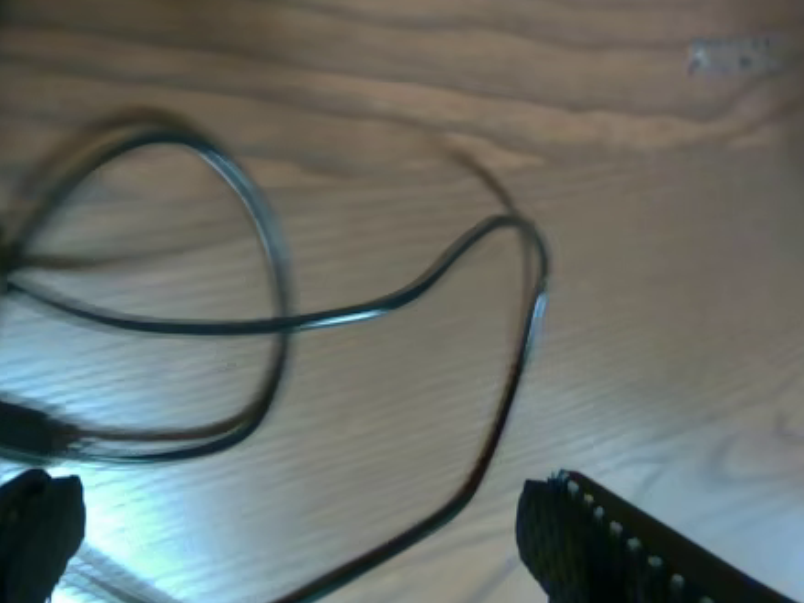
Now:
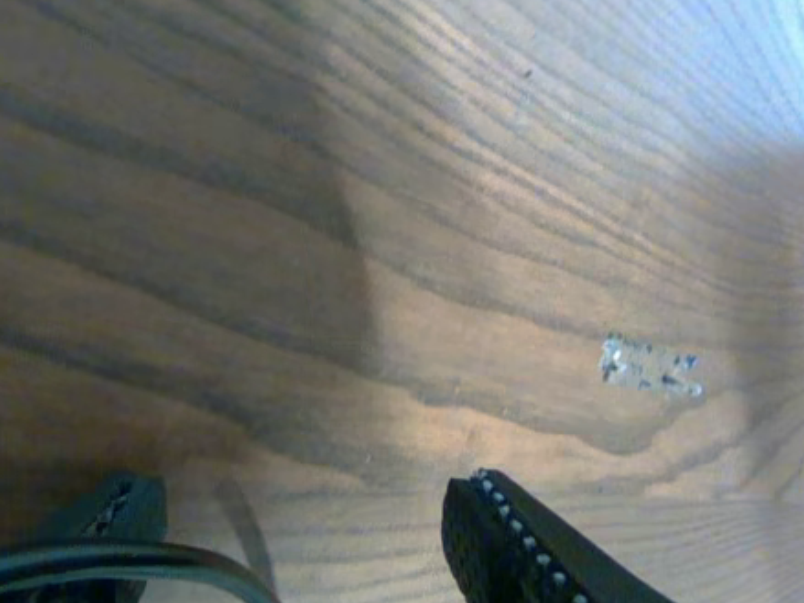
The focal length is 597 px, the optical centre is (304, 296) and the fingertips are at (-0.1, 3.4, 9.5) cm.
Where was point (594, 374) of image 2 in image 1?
[683, 73]
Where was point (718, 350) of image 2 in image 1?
[796, 27]
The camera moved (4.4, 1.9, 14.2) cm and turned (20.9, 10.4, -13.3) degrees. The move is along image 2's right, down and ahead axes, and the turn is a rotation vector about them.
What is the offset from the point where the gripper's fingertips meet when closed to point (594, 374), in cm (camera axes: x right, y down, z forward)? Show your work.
In image 1: (683, 73)
Lens distortion: too large to triangulate
Estimated depth ≈ 18.7 cm
Right of the camera = (x − centre x) × depth / focal length = (594 − 304) × 18.7 / 597 = 9.1 cm
Down from the camera = (y − centre y) × depth / focal length = (374 − 296) × 18.7 / 597 = 2.4 cm
From the fingertips = (right, down, depth) − fingertips = (9.1, 2.4, 18.7) − (-0.1, 3.4, 9.5) = (9.2, -1.0, 9.2) cm
Is that point where the fingertips would close? no
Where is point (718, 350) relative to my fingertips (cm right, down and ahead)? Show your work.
In image 1: (796, 27)
Lens distortion: small
Corrected for the turn = (796, 27) rotated by (-20.9, -10.4, 13.3) degrees = (633, 362)
Shift in x = 633 − 718 = -85 px
Pixels from centre = 633 − 304 = 329 px
Depth = (focal length × move right − pixels from centre × move ahead) / shift = (597 × 4.4 − 329 × 14.2) / (-85) = (2626.8 − 4671.8) / (-85) = -2045 / (-85) = 24.1 cm
Right of the camera ≈ 17.0 cm
Down from the camera ≈ 2.2 cm
From the fingertips = (right, down, depth) − fingertips = (17.0, 2.2, 24.1) − (-0.1, 3.4, 9.5) = (17.1, -1.2, 14.6) cm
Is that point where the fingertips would close? no
